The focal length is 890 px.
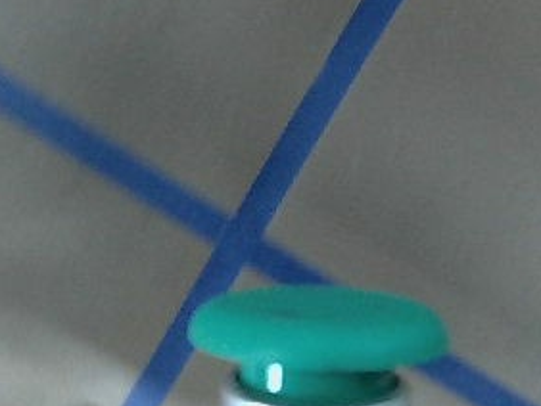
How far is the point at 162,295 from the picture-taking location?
260mm

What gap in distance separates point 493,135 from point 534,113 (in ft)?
0.043

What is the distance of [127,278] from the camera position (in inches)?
10.19

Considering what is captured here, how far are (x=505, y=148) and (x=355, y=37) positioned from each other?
0.055m

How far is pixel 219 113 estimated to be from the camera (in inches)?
10.19

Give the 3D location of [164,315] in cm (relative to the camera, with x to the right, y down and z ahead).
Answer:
(-3.2, 3.3, 26.0)

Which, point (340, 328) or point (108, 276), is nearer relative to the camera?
point (340, 328)

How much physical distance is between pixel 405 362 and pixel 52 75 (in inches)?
6.28

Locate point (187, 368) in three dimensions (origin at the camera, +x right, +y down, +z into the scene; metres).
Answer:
(-0.025, 0.049, 0.261)

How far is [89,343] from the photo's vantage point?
0.259m

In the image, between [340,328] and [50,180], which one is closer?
[340,328]

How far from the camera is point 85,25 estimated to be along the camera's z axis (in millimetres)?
256

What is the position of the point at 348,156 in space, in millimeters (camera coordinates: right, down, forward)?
(23, -13, 262)

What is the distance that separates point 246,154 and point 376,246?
4.7cm

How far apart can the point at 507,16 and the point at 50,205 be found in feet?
0.467

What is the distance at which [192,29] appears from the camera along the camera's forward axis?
0.845ft

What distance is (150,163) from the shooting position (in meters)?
0.258

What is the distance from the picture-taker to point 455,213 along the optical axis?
0.264 meters

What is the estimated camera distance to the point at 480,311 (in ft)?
0.874
